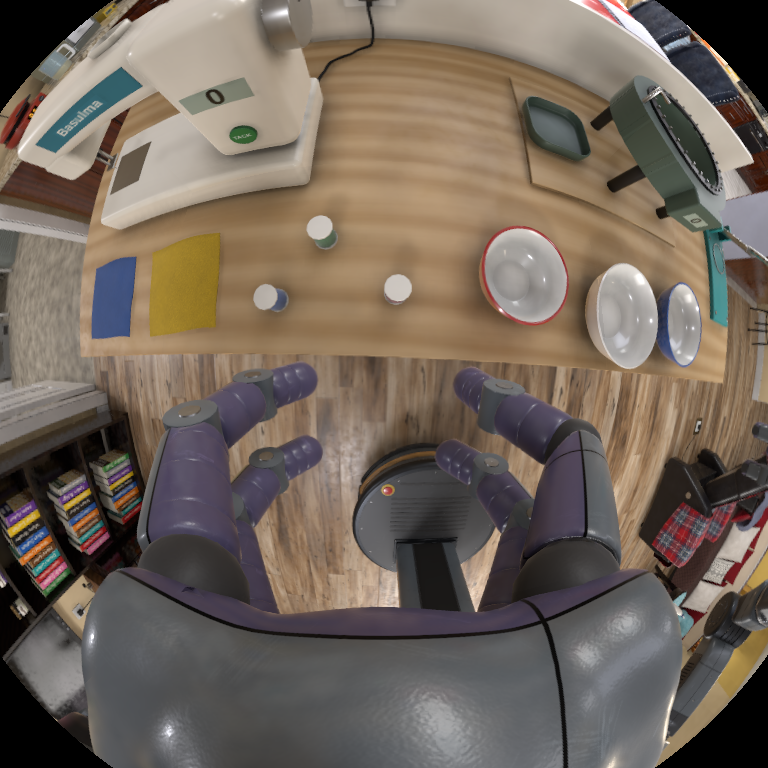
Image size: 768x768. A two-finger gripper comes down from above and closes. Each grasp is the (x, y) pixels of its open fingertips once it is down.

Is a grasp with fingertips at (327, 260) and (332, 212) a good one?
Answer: Yes

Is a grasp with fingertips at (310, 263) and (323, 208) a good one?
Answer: Yes

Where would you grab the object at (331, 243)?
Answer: [[306, 246], [342, 225]]

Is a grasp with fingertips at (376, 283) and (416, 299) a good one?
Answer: Yes

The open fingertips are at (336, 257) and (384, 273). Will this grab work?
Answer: No

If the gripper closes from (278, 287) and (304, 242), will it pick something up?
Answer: No

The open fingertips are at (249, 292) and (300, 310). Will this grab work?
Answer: Yes

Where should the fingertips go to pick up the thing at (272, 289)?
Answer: [[269, 319], [280, 280]]

